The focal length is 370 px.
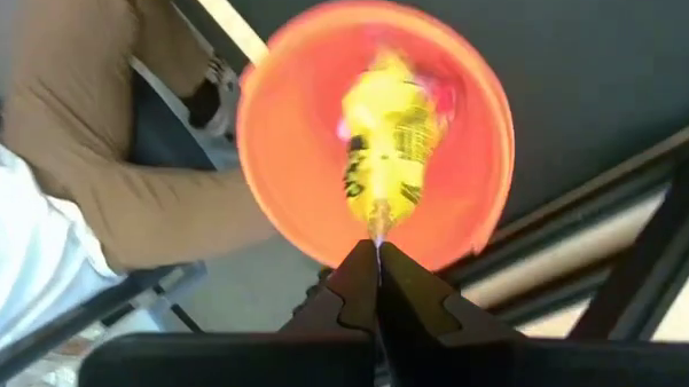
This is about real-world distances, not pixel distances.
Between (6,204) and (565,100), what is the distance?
69.5 cm

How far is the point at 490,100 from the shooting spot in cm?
16.7

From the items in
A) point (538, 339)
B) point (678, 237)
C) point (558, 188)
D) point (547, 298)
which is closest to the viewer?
point (538, 339)

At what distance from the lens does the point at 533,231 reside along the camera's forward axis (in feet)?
0.953

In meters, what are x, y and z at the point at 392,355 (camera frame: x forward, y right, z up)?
(0.084, 0.011, -0.037)

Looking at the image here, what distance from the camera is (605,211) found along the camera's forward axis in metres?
0.266

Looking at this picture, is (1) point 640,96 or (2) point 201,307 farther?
(2) point 201,307

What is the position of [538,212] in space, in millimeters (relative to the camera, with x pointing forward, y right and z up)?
(293, 153, -15)

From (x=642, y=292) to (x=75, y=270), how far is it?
0.701 meters

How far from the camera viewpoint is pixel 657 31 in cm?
22.3

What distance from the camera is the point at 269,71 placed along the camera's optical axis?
0.201 metres

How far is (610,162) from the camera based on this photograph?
26.1 centimetres

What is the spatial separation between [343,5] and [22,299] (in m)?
0.608

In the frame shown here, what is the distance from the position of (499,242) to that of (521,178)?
0.191ft

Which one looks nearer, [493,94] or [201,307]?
[493,94]

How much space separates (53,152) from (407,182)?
2.084 ft

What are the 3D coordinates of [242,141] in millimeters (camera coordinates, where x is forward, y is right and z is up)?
(216, -59, 30)

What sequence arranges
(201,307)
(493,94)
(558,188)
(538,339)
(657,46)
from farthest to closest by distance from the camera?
(201,307) > (558,188) > (657,46) > (493,94) > (538,339)

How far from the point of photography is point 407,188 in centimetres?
12.6

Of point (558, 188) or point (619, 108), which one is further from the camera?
point (558, 188)

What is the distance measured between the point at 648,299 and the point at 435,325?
183mm

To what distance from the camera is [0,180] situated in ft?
1.722

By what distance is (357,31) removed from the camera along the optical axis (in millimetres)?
183
